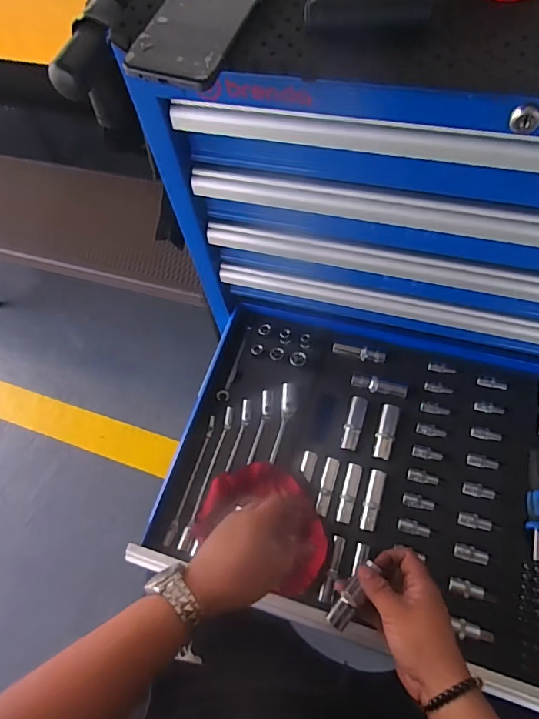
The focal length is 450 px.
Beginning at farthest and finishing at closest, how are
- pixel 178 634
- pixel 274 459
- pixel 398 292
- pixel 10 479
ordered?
pixel 10 479
pixel 398 292
pixel 274 459
pixel 178 634

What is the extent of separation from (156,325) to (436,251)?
0.90 meters

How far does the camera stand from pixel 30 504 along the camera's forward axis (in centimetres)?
122.6

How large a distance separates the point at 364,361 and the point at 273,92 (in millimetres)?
385

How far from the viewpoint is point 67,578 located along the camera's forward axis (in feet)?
3.83

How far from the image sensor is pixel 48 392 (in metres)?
1.38

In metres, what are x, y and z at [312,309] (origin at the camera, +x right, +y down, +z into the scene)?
(0.071, -0.081, 0.749)

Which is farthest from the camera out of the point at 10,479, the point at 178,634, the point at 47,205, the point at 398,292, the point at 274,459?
the point at 10,479

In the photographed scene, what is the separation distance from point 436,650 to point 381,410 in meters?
0.30

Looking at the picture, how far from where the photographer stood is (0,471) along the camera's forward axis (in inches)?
50.74

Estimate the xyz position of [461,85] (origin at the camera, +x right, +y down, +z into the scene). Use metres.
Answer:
(0.139, -0.197, 0.338)

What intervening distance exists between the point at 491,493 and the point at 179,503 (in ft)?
1.32

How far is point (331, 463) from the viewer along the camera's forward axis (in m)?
0.60

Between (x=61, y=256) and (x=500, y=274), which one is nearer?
(x=500, y=274)

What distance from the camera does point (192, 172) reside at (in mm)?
501

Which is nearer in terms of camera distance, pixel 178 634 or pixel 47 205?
pixel 178 634

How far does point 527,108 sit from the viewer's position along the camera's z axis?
33.5 centimetres

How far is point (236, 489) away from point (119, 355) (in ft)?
2.93

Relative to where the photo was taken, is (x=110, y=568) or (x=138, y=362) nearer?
(x=110, y=568)

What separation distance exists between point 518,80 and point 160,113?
298mm

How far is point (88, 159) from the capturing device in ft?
4.80

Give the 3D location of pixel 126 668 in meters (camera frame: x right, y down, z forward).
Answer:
(-0.120, 0.259, 0.367)

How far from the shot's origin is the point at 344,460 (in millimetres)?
606
